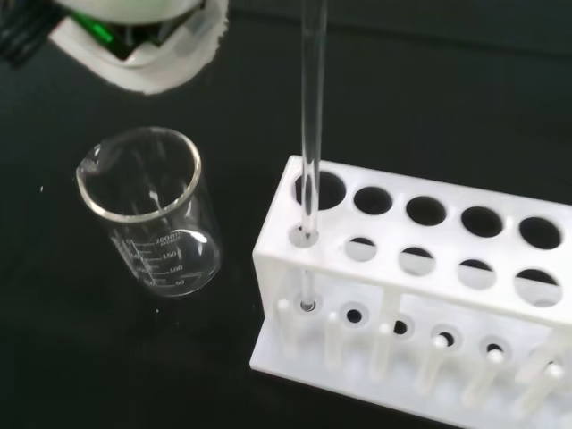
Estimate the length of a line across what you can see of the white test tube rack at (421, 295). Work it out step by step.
Actual size ≈ 13.2 cm
Edge pixels: (399, 410), (440, 182)
Size in the image = √((440 - 399)² + (410 - 182)²) = 232 px
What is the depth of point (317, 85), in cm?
20.8
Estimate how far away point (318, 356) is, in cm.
33.3
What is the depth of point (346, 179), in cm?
30.9
